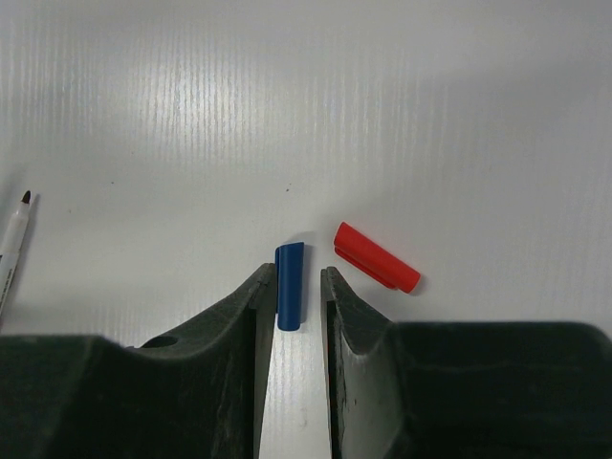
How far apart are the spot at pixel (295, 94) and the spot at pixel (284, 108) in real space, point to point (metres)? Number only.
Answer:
0.008
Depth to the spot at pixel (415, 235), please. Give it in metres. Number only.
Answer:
0.170
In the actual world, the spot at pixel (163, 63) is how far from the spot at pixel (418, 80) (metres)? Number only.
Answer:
0.128
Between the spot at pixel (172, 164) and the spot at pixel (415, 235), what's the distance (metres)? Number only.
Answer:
0.126
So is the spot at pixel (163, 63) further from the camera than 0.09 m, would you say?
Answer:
yes
